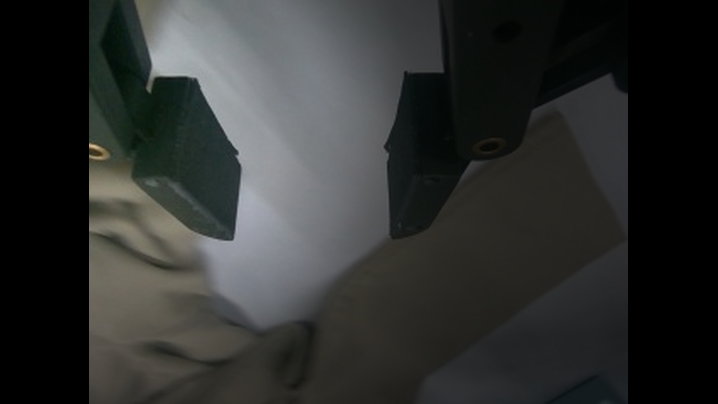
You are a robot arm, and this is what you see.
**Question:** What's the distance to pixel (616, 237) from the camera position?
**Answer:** approx. 232 mm

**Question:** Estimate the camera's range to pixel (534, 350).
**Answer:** approx. 274 mm

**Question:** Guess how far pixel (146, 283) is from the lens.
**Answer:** approx. 145 mm

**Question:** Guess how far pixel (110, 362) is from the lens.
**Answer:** approx. 184 mm

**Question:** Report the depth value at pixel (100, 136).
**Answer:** approx. 59 mm

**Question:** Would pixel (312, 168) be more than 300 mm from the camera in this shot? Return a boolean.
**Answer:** false

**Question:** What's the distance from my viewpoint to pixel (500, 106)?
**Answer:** approx. 63 mm

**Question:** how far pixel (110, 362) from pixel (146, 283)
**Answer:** approx. 77 mm

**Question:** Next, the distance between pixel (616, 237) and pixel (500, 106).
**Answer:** approx. 219 mm

